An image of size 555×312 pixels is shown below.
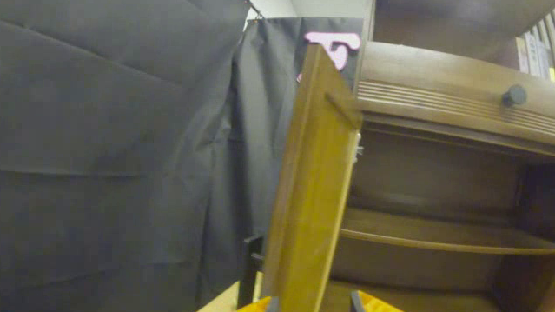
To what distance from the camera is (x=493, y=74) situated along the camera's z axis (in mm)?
349

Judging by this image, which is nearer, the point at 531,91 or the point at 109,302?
the point at 531,91

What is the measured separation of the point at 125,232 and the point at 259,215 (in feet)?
1.894

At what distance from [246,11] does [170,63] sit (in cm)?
75.8

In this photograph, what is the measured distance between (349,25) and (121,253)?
1.531m

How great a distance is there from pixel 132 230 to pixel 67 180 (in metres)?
0.332

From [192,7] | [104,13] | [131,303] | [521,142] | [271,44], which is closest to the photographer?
[521,142]

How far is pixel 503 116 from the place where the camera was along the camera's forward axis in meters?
0.339

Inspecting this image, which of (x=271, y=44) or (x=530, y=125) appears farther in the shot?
(x=271, y=44)

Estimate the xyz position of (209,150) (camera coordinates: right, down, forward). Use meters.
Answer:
(-0.321, -0.027, 1.285)

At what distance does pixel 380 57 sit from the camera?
16.40 inches

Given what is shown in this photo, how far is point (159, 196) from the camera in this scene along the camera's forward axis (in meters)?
1.019

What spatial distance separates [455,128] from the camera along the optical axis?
35.8 cm

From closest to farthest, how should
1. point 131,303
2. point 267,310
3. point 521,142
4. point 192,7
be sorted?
point 267,310 < point 521,142 < point 131,303 < point 192,7

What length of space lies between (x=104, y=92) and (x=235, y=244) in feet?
2.926

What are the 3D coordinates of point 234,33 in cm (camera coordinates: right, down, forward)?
(-25.1, -76.8, 139.8)

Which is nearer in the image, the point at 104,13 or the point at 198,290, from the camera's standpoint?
the point at 104,13

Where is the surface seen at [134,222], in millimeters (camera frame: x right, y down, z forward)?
(-534, 273, 905)

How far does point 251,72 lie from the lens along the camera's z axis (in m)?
1.343

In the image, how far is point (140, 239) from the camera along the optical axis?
0.921 m

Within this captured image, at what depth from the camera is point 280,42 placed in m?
1.363

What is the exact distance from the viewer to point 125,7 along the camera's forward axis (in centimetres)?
75.1

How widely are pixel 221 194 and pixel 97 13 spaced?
39.24 inches
